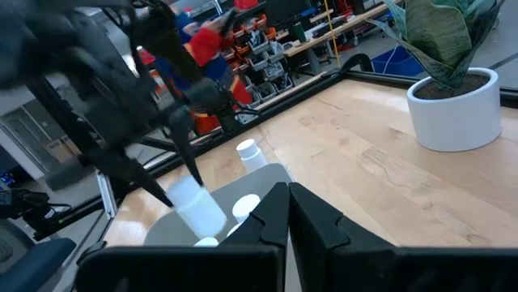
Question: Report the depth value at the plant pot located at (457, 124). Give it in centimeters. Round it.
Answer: ~31 centimeters

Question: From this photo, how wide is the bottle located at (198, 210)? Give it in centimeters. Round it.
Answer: ~4 centimeters

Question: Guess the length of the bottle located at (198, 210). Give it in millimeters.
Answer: ~75 millimeters

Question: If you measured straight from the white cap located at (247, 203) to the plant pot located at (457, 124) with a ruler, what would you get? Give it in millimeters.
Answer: ~267 millimeters

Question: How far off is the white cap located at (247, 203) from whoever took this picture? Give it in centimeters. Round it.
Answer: ~30 centimeters

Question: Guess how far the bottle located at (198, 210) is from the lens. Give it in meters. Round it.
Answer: ~0.28 meters

